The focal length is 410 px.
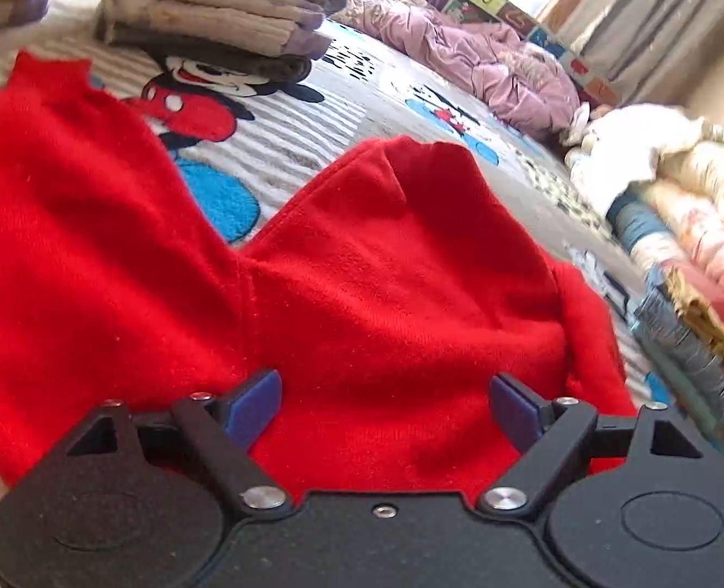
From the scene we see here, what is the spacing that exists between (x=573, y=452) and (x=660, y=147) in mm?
977

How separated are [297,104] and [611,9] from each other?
5.510 feet

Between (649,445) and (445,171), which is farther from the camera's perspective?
(445,171)

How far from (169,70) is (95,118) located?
0.172 meters

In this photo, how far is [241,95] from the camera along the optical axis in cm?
30.9

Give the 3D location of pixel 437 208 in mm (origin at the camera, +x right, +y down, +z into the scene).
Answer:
(53, -60, 278)

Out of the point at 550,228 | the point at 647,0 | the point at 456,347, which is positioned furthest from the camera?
the point at 647,0

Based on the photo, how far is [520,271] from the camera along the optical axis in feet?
0.854

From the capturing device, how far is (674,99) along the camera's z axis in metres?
1.351

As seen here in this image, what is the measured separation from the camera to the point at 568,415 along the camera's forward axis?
0.086m

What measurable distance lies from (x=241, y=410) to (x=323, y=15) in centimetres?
39.7

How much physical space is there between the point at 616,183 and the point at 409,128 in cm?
64.7

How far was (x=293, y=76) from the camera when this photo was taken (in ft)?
1.287

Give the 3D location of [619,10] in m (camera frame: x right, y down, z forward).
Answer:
(1.057, -1.190, 1.130)

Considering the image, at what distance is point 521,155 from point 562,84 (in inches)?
27.65

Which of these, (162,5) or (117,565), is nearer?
(117,565)

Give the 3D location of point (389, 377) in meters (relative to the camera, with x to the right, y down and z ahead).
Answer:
(0.011, 0.035, 0.166)

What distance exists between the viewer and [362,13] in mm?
1053

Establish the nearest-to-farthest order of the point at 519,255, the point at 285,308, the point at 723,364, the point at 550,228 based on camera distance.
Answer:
the point at 285,308 → the point at 519,255 → the point at 723,364 → the point at 550,228

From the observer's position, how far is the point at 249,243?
185 mm

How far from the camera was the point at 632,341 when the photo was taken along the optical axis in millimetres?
400

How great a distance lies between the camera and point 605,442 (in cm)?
8.2

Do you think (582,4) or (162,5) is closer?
(162,5)
